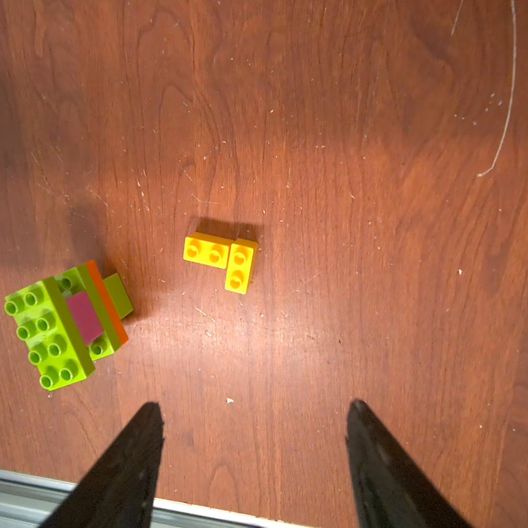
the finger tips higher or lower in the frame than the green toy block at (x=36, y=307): Lower
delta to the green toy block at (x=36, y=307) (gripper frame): Left: 13.8 centimetres, down: 3.3 centimetres and forward: 9.3 centimetres
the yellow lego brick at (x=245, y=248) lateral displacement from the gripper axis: Left: 1.0 centimetres
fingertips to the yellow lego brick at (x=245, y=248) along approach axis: 12.4 centimetres
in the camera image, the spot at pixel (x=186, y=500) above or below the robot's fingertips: Below
